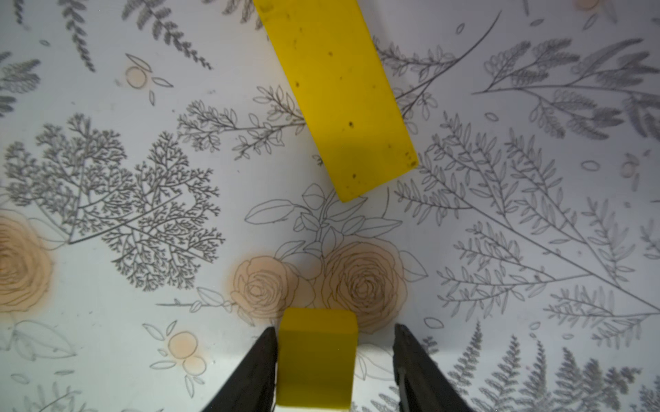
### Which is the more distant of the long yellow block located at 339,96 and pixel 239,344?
Pixel 239,344

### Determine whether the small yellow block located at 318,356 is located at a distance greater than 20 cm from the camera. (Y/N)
N

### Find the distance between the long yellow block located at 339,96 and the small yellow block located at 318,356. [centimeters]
Roughly 8.6 cm

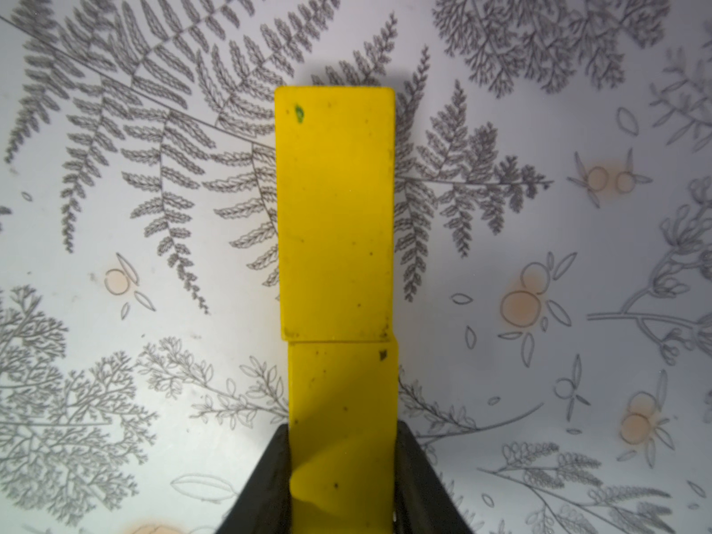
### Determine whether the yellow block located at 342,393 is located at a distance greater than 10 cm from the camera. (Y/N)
N

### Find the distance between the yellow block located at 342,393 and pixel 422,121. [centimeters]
Roughly 7.8 cm

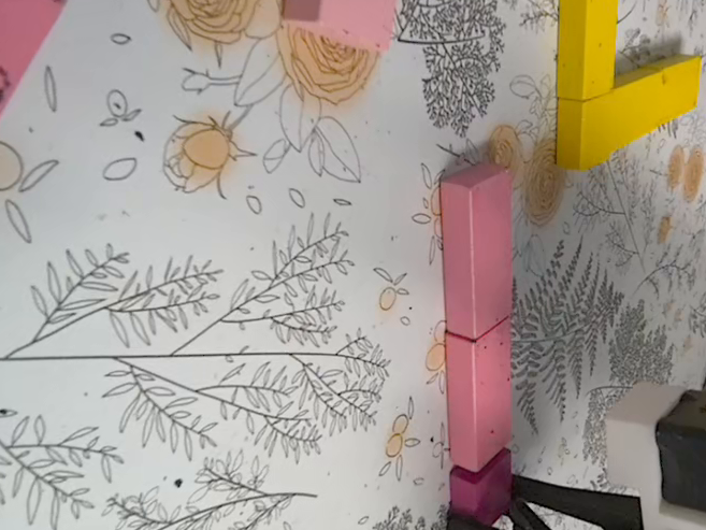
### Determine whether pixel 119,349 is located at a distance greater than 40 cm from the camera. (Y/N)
N

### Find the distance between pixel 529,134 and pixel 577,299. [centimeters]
Roughly 10.9 cm

